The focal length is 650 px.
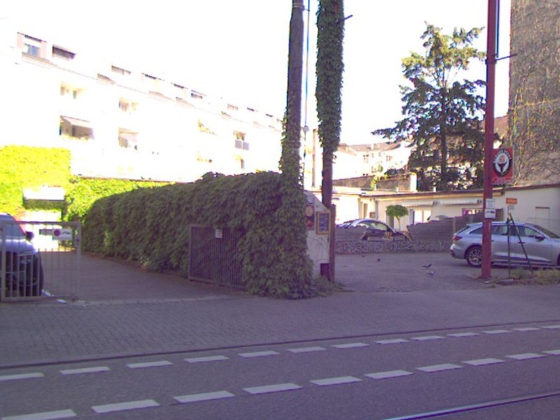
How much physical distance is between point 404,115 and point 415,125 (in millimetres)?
1311

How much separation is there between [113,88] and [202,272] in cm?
4956

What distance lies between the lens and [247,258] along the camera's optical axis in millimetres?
13209

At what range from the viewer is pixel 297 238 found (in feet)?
42.1

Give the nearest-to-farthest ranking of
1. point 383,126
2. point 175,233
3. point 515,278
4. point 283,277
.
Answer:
point 283,277
point 515,278
point 175,233
point 383,126

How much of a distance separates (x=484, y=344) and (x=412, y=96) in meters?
50.7

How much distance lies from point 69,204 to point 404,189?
18.1 m

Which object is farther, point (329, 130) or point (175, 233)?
point (175, 233)

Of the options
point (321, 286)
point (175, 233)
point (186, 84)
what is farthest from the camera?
point (186, 84)

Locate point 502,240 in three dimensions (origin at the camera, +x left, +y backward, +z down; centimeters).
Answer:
(-710, -2014, 94)

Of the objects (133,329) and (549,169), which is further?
(549,169)

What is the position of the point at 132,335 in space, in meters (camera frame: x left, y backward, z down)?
(1.99, -8.89, 1.64)

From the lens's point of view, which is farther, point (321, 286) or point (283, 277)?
point (321, 286)

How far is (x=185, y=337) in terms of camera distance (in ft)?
29.2

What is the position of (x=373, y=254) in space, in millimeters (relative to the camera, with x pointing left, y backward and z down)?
(-3372, -23077, 1566)

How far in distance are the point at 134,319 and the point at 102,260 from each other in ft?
41.3

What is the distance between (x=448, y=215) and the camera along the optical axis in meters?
29.4

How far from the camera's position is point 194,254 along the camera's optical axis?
16.3m

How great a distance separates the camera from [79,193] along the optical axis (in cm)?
3271

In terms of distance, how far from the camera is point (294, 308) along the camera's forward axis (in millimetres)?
11121

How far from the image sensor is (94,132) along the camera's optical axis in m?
60.4

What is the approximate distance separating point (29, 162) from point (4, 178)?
4.81 feet

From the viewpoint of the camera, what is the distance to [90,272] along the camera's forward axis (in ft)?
59.5
